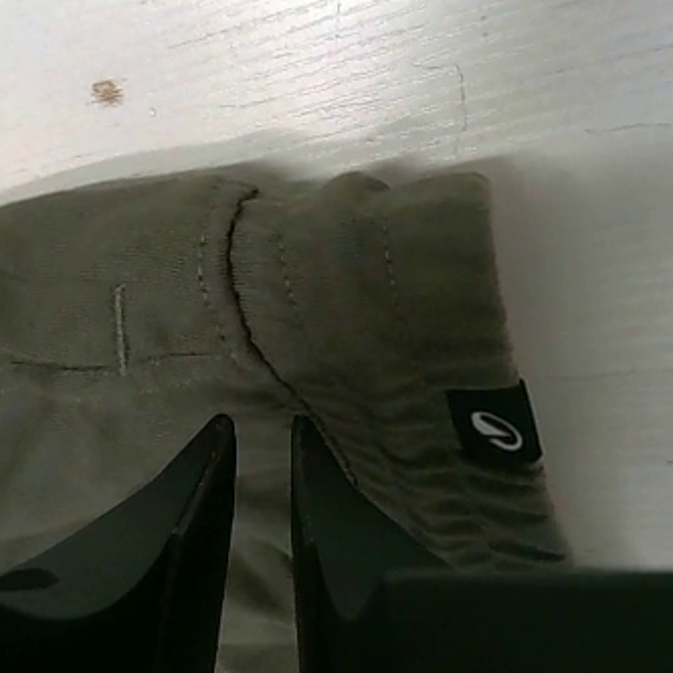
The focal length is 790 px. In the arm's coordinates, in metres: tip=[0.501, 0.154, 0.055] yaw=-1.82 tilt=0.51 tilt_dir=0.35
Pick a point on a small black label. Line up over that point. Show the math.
Small black label: pixel (492, 423)
Where the gripper would land: (283, 395)
Error right in the image ~ 0.041 m
Error up in the image ~ 0.003 m
Image right, in the arm's axes = (cos(yaw), sin(yaw)) = (cos(-1.82), sin(-1.82)) = (-0.247, -0.969)
Image up, in the arm's axes = (-sin(yaw), cos(yaw)) = (0.969, -0.247)
Move = error right * image right + error up * image up = 0.041 * (-0.247, -0.969) + 0.003 * (0.969, -0.247) = (-0.007, -0.040) m
Goal = tip + move = (0.501, 0.154) + (-0.007, -0.040) = (0.494, 0.114) m
Length of the move = sqrt((-0.007)**2 + (-0.040)**2) = 0.041 m
Lined up to begin with (within 0.02 m)? 0.041 >= 0.02, so no
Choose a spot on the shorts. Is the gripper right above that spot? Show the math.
Shorts: pixel (49, 352)
Where the gripper would land: (283, 395)
Error right in the image ~ -0.051 m
Error up in the image ~ 0.003 m
Image right, in the arm's axes = (cos(yaw), sin(yaw)) = (cos(-1.82), sin(-1.82)) = (-0.247, -0.969)
Image up, in the arm's axes = (-sin(yaw), cos(yaw)) = (0.969, -0.247)
Move = error right * image right + error up * image up = -0.051 * (-0.247, -0.969) + 0.003 * (0.969, -0.247) = (0.016, 0.049) m
Goal = tip + move = (0.501, 0.154) + (0.016, 0.049) = (0.517, 0.203) m
Length of the move = sqrt(0.016**2 + 0.049**2) = 0.052 m
Lined up (within 0.02 m)? 0.052 >= 0.02, so no
